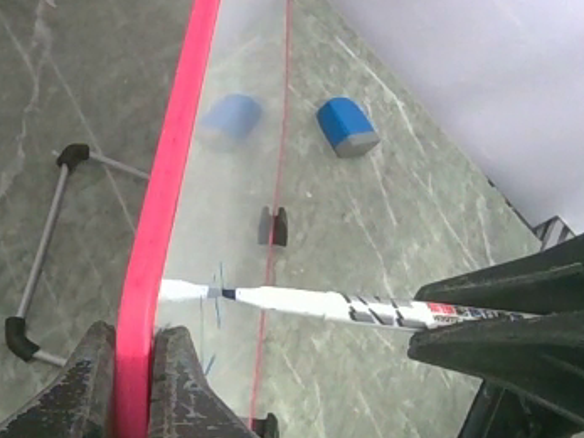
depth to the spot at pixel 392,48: 865 mm
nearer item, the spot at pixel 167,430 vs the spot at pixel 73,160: the spot at pixel 167,430
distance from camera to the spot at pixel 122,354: 118 mm
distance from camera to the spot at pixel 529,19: 791 mm
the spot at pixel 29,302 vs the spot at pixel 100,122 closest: the spot at pixel 29,302
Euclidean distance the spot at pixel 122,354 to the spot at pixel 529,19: 756 mm
